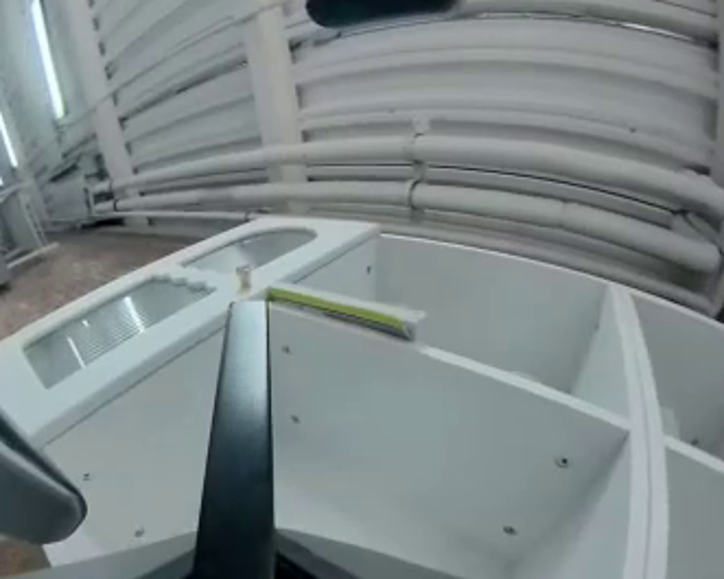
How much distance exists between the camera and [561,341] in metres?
0.543

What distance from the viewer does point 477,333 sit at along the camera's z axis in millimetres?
608

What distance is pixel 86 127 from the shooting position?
2.291 metres

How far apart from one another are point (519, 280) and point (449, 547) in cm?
40.2

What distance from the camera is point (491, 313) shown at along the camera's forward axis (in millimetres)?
587

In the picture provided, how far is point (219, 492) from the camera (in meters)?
0.069

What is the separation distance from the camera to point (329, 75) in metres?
1.502

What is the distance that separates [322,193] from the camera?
1379 mm

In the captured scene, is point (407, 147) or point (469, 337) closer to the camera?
point (469, 337)

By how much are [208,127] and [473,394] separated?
7.445 feet

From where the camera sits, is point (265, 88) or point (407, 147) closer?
point (407, 147)

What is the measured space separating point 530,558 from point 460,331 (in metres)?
0.395

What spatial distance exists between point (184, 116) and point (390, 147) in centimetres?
162.5

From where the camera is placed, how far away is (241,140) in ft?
4.940

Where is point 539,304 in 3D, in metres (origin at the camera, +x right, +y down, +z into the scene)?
(0.287, 0.016, 0.543)

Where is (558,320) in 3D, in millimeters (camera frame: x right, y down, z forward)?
(319, 38, 534)

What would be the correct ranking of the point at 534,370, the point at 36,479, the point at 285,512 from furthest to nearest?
the point at 534,370, the point at 285,512, the point at 36,479
